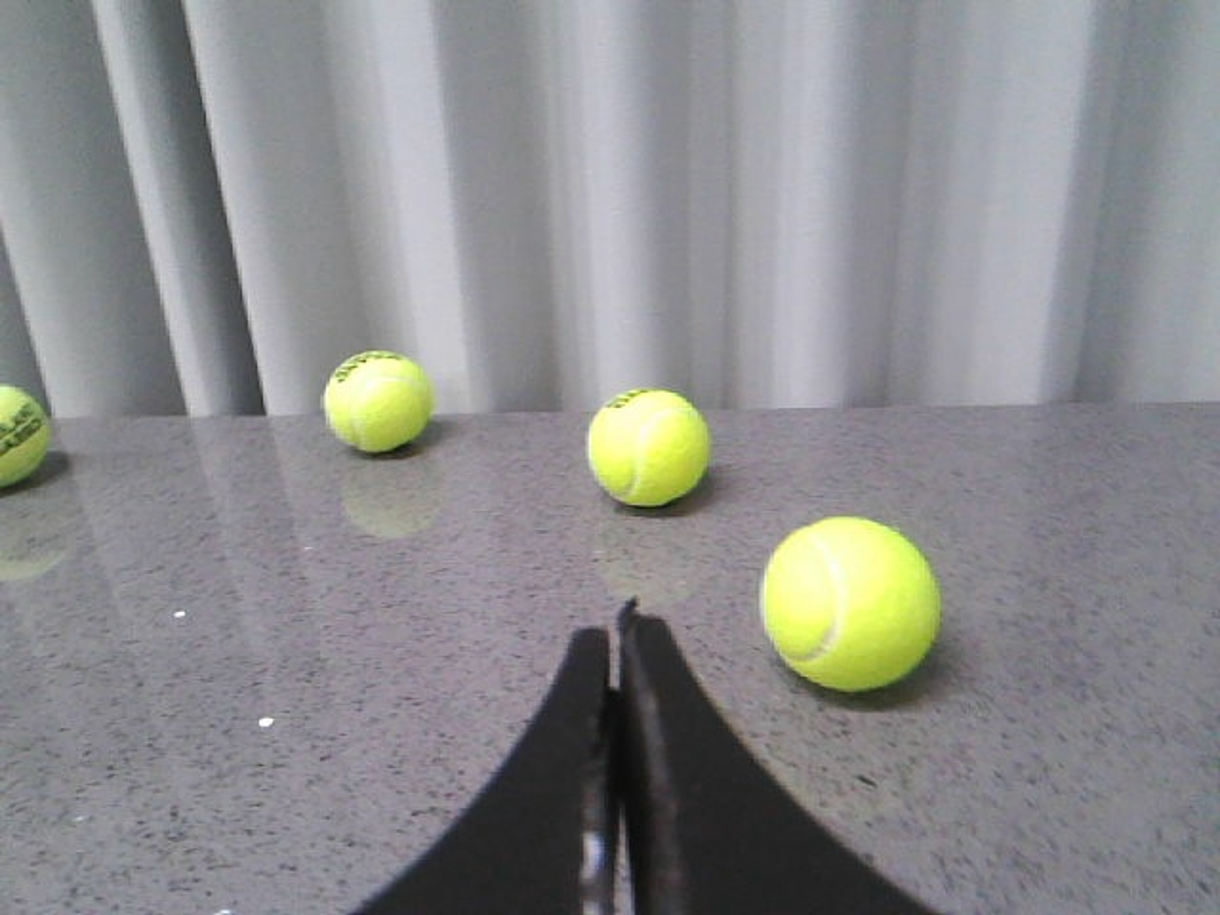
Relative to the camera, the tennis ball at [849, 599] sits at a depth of 34.4 cm.
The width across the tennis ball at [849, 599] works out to 6.6 cm.
